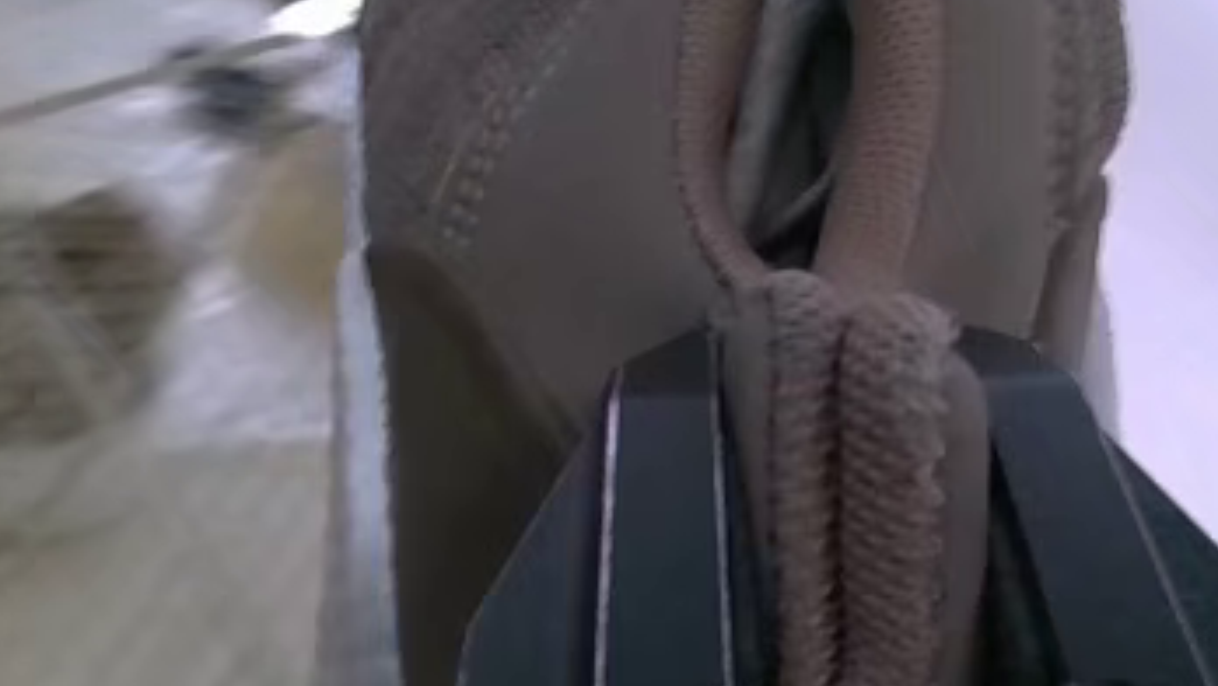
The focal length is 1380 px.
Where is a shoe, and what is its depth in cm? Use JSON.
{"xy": [743, 19], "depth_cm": 10.7}
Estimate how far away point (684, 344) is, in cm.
8.6
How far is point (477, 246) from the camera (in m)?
0.109
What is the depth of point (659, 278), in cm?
9.6
